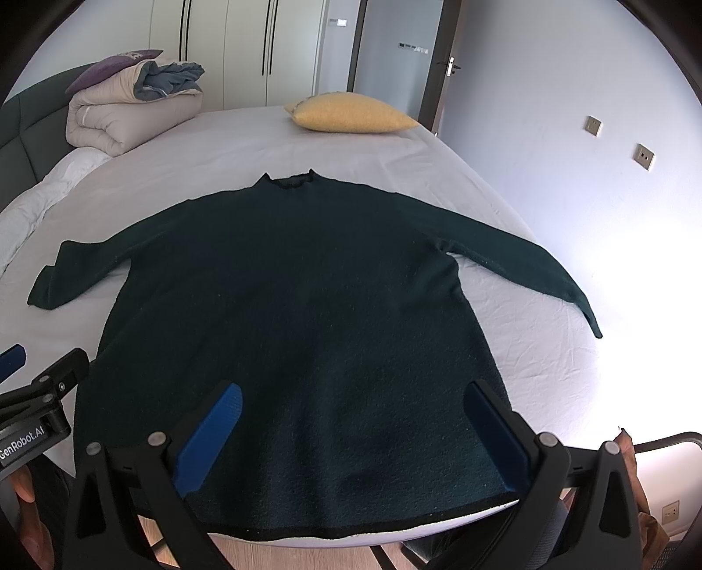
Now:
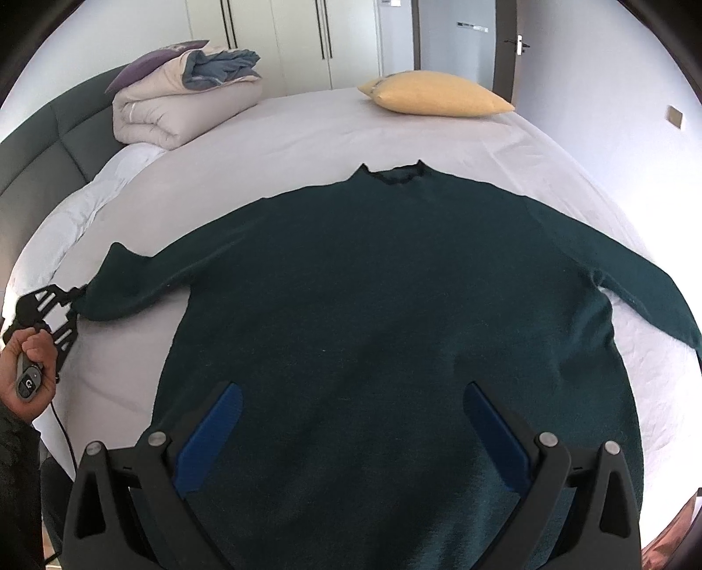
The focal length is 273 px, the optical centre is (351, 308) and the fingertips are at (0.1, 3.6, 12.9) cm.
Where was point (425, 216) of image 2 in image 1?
[304, 210]
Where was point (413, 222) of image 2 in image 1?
[294, 214]
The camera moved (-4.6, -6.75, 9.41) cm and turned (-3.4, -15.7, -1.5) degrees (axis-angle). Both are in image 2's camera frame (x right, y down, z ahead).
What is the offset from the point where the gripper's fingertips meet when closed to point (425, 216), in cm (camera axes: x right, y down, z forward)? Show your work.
Same point in image 1: (304, 210)
Lens distortion: too large to triangulate
Estimated depth ~ 28.8 cm
Right of the camera ~ 8.4 cm
Down from the camera ~ -10.4 cm
From the fingertips = (right, down, depth) - fingertips = (8.4, -10.4, 28.8) - (0.1, 3.6, 12.9) = (8.3, -14.0, 15.9) cm
Between the fingers? no
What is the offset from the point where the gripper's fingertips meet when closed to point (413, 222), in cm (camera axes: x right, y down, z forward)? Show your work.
Same point in image 1: (294, 214)
Lens distortion: too large to triangulate
Estimated depth ~ 28.4 cm
Right of the camera ~ 6.8 cm
Down from the camera ~ -9.5 cm
From the fingertips = (right, down, depth) - fingertips = (6.8, -9.5, 28.4) - (0.1, 3.6, 12.9) = (6.7, -13.1, 15.5) cm
Between the fingers? no
